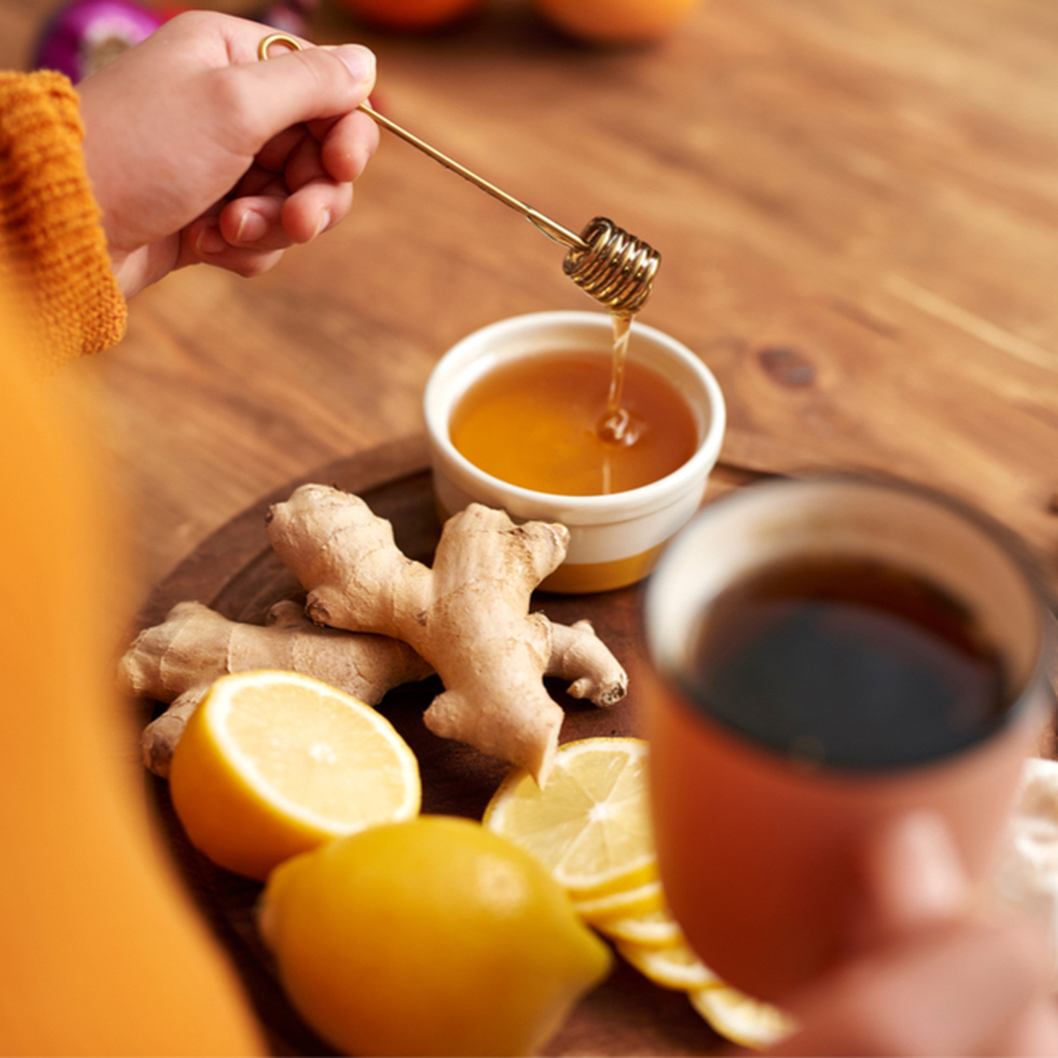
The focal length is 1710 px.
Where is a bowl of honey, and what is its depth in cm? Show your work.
Location: (577, 437)
Endpoints: (430, 378), (703, 489)
Size in pixels = sqrt((703 - 430)**2 + (489 - 378)**2) = 295 px
Actual size ~ 9.3 cm
Depth = focal length * actual size / size in pixels = 1710 * 9.3 / 295 = 53.9 cm
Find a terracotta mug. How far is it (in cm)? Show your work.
Location: (809, 788)
Endpoints: (721, 974), (917, 490)
Size in pixels = sqrt((917 - 721)**2 + (974 - 490)**2) = 522 px
Actual size ~ 10.8 cm
Depth = focal length * actual size / size in pixels = 1710 * 10.8 / 522 = 35.4 cm
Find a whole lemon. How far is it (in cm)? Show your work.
Location: (427, 943)
Endpoints: (261, 917), (606, 969)
Size in pixels = sqrt((606 - 261)**2 + (969 - 917)**2) = 349 px
Actual size ~ 8.0 cm
Depth = focal length * actual size / size in pixels = 1710 * 8.0 / 349 = 39.2 cm
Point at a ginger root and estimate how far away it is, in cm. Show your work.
Location: (453, 616)
Endpoints: (287, 502), (609, 703)
Size in pixels = sqrt((609 - 287)**2 + (703 - 502)**2) = 380 px
Actual size ~ 10.7 cm
Depth = focal length * actual size / size in pixels = 1710 * 10.7 / 380 = 48.1 cm
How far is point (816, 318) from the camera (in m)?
0.68
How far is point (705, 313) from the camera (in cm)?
68.4
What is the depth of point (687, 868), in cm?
36.7
